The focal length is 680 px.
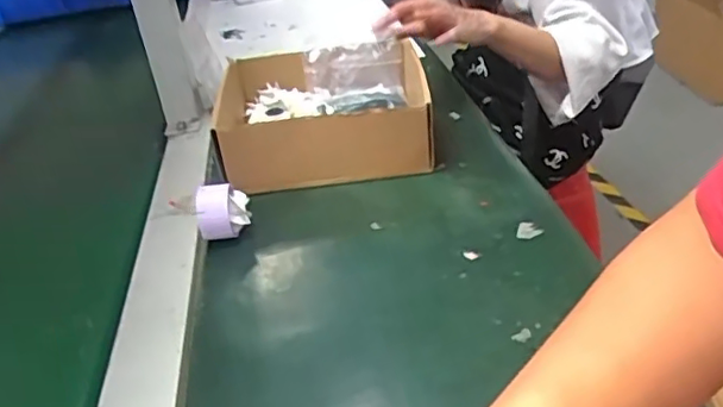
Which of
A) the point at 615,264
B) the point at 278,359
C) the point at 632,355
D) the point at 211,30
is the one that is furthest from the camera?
the point at 211,30

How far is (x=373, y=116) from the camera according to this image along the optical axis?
606mm

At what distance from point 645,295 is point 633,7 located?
794 millimetres

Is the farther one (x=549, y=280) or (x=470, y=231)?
(x=470, y=231)

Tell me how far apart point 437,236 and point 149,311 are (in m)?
0.228

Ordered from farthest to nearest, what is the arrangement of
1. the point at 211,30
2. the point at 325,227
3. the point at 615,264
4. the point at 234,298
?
the point at 211,30
the point at 325,227
the point at 234,298
the point at 615,264

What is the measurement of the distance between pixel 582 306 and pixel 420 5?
1.458ft

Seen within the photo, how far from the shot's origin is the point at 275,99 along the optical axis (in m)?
0.758

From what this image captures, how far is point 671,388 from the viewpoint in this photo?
0.340 metres

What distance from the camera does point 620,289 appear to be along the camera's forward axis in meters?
0.379

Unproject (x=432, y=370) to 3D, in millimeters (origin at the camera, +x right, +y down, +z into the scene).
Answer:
(45, 105, 429)

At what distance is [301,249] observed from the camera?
1.841ft

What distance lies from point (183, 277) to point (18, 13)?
90.4cm

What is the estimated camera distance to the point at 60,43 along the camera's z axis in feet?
3.696

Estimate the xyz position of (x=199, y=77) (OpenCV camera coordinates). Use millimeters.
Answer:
(-188, -146, 790)

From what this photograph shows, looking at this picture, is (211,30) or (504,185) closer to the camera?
(504,185)

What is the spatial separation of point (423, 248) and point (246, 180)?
188 millimetres

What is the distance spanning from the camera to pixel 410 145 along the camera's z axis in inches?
24.49

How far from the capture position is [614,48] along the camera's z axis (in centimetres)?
91.0

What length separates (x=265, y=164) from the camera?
0.619m

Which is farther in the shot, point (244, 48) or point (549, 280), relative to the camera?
point (244, 48)

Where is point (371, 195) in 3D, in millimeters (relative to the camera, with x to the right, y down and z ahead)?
(9, -7, 623)
